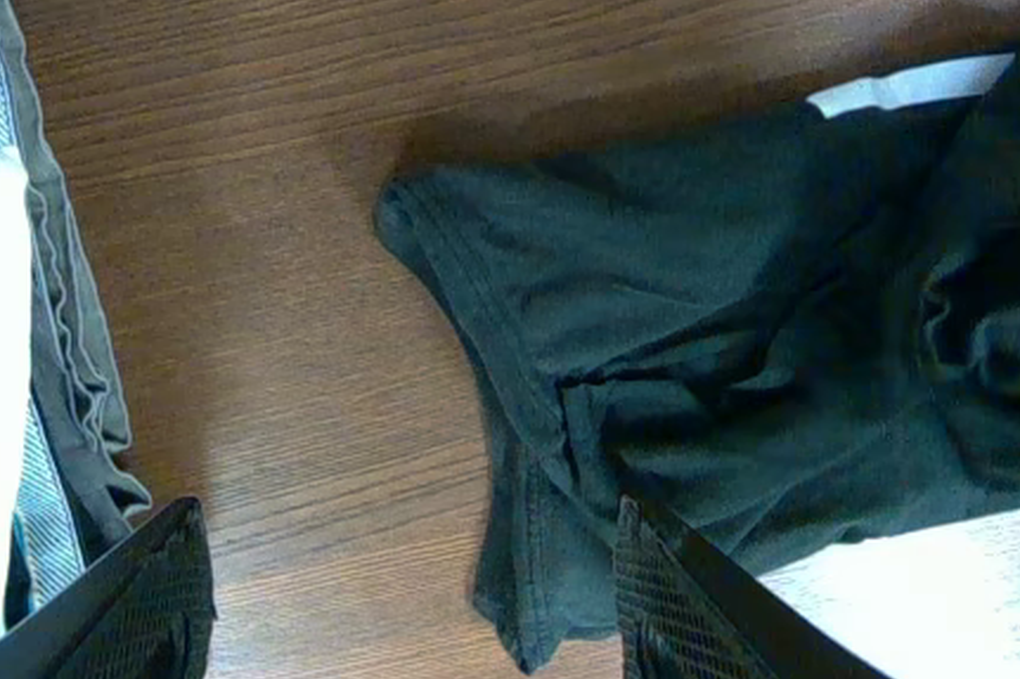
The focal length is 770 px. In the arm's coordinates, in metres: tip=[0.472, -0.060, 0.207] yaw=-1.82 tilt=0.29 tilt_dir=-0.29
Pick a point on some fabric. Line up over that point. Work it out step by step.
Fabric: pixel (798, 311)
Where the gripper would land: (413, 261)
Offset right in the image ≈ 0.150 m
Offset up in the image ≈ -0.017 m
Image right, in the arm's axes = (cos(yaw), sin(yaw)) = (cos(-1.82), sin(-1.82)) = (-0.247, -0.969)
Image up, in the arm's axes = (-sin(yaw), cos(yaw)) = (0.969, -0.247)
Move = offset right × image right + offset up × image up = 0.150 × (-0.247, -0.969) + (-0.017) × (0.969, -0.247) = (-0.054, -0.141) m
Target = tip + move = (0.472, -0.060) + (-0.054, -0.141) = (0.418, -0.201) m
Distance to move = √((-0.054)² + (-0.141)²) = 0.151 m
Lined up to begin with (within 0.02 m)? 0.151 ≥ 0.02, so no
